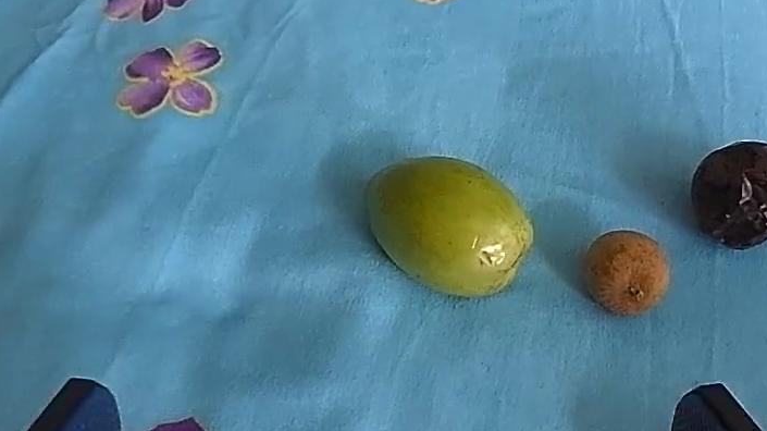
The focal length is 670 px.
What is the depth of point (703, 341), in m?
0.190
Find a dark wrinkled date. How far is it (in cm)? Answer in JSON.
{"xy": [757, 196], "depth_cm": 19.0}
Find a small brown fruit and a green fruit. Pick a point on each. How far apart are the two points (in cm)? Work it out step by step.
Small brown fruit: pixel (627, 272), depth: about 18.6 cm
Green fruit: pixel (450, 225), depth: about 18.4 cm
Offset across the image: about 5.4 cm
Depth offset = 18.6 - 18.4 = 0.2 cm
Straight-line distance = sqrt(offset across the image^2 + depth offset^2) = sqrt(5.4^2 + 0.2^2) = 5.4 cm
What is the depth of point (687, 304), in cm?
19.8
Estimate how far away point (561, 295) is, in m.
0.199
